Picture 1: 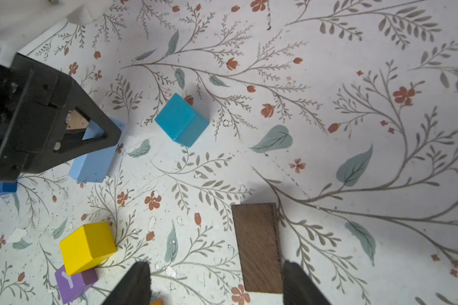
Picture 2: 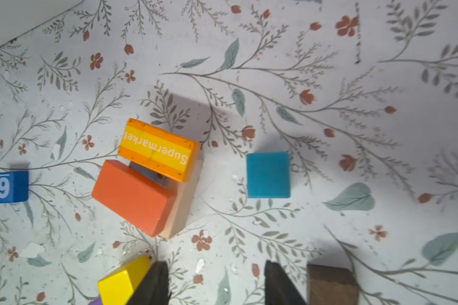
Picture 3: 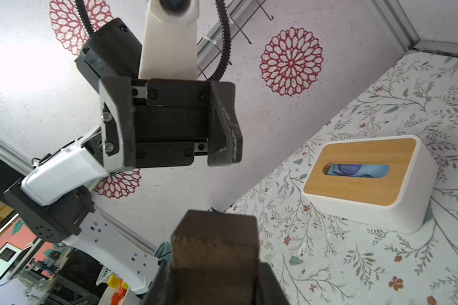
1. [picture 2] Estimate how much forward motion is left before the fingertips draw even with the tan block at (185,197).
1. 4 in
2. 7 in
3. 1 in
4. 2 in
1. 4 in
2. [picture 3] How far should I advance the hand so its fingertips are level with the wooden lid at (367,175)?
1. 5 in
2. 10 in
2. 10 in
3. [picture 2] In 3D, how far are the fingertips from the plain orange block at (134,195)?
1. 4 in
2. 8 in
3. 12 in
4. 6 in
1. 4 in
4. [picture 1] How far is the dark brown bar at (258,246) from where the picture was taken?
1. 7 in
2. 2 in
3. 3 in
1. 7 in
